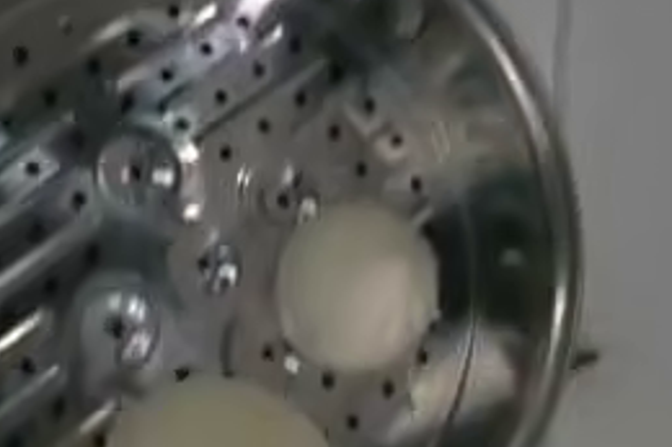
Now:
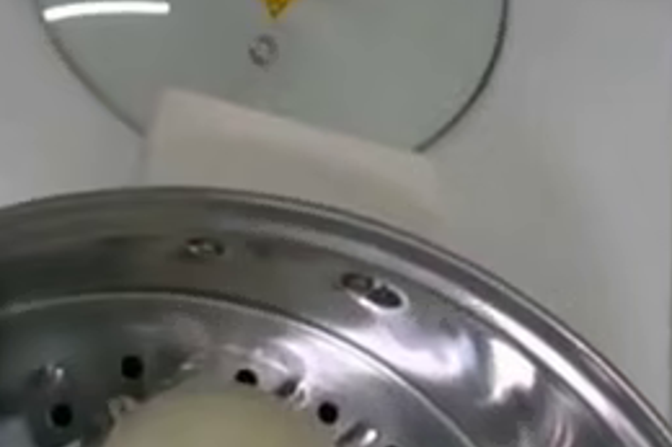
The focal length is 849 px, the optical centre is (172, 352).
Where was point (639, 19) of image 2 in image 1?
out of view
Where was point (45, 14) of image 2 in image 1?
out of view
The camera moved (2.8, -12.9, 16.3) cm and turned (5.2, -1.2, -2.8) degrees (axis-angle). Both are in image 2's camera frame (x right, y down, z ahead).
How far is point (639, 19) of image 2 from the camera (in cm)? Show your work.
In image 1: out of view, so can't triangulate
Depth ≈ 52.0 cm
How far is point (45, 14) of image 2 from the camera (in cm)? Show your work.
In image 1: out of view, so can't triangulate
Depth ≈ 43.5 cm
